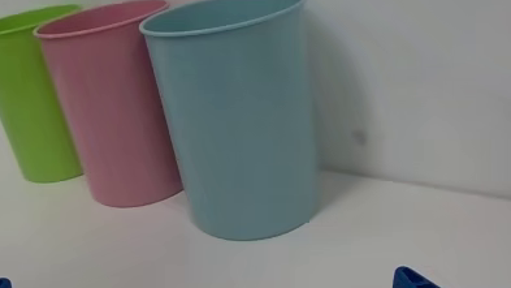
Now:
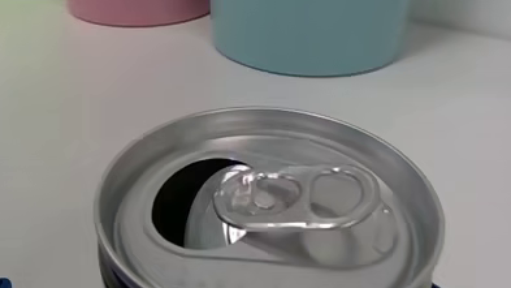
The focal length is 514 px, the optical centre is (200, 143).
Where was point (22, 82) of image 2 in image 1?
[66, 269]
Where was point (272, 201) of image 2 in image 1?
out of view
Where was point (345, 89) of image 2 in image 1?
[274, 247]
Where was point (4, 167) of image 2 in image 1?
out of view
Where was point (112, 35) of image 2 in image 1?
[122, 216]
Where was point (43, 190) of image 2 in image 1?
out of view
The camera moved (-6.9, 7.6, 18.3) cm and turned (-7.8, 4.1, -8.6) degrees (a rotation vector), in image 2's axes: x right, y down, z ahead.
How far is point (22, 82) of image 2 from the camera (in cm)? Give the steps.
Match in image 1: (66, 269)
Lens distortion: small
Without the rotation = (66, 269) rotated by (7.8, -4.1, 8.6) degrees = (17, 175)
Disparity in y = 175 − 82 = 93 px
Pixels from centre = 175 − 143 = 32 px
Depth = (focal length × move down − pixels from centre × move ahead) / disparity = (514 × 7.6 − 32 × 18.3) / 93 = (3906.4 − 585.6) / 93 = 3320.8 / 93 = 35.7 cm
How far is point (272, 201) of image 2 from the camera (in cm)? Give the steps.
Match in image 1: out of view, so can't triangulate
Depth ≈ 8.0 cm
